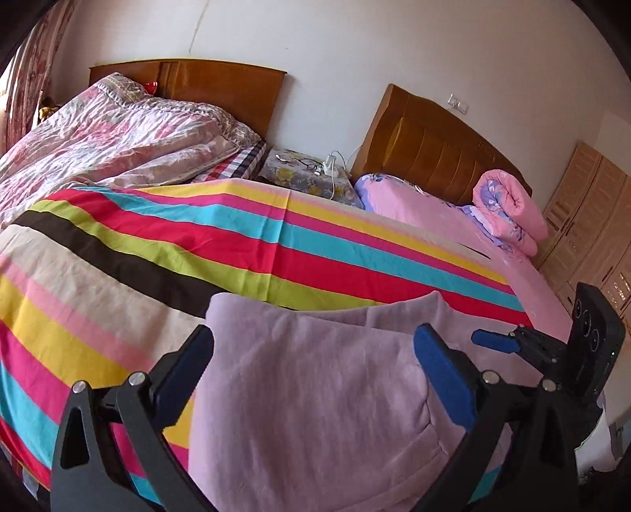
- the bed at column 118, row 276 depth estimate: 20.2 centimetres
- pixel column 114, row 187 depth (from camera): 47.9 centimetres
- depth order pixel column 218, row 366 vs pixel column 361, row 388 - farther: pixel column 361, row 388
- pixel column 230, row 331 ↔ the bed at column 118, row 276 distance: 14.8 centimetres
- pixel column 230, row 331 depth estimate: 19.4 centimetres
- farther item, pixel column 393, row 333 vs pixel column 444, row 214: pixel column 444, row 214
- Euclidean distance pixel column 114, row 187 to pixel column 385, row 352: 73.2 centimetres
